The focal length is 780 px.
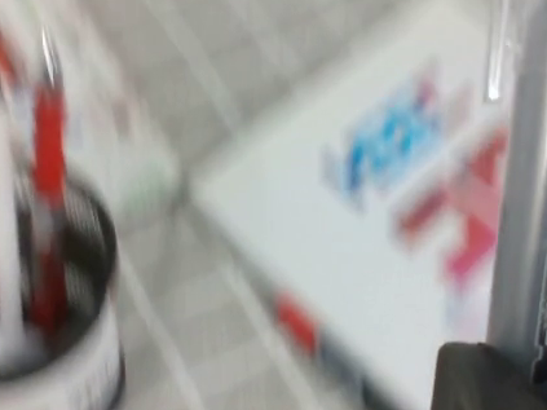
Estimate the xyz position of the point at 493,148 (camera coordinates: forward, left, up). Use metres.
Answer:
(0.458, -0.124, 0.032)

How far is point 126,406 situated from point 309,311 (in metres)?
0.100

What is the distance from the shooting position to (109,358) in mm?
309

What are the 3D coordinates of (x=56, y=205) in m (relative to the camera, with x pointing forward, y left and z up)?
(0.287, 0.081, 0.000)

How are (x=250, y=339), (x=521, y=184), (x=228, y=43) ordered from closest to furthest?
(x=521, y=184)
(x=250, y=339)
(x=228, y=43)

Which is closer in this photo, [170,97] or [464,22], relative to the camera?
[170,97]

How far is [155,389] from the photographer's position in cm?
36.0

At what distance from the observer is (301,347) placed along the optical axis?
1.247ft

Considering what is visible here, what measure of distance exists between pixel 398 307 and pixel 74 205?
0.570ft

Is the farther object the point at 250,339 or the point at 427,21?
the point at 427,21

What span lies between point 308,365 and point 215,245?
0.081m

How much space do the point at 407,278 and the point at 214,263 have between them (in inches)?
3.89

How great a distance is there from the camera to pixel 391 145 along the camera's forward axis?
453mm

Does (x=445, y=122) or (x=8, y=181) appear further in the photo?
(x=445, y=122)

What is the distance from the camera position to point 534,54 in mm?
106

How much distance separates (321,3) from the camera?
0.522 meters

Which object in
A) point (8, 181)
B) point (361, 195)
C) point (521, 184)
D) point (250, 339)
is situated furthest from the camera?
point (361, 195)

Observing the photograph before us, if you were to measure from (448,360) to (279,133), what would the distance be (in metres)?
0.346

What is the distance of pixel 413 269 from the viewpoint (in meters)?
0.404

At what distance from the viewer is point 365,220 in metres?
0.420

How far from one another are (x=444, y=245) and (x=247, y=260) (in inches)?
4.06

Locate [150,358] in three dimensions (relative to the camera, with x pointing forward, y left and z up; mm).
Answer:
(369, 59, -74)

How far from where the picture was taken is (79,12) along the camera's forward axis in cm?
49.6
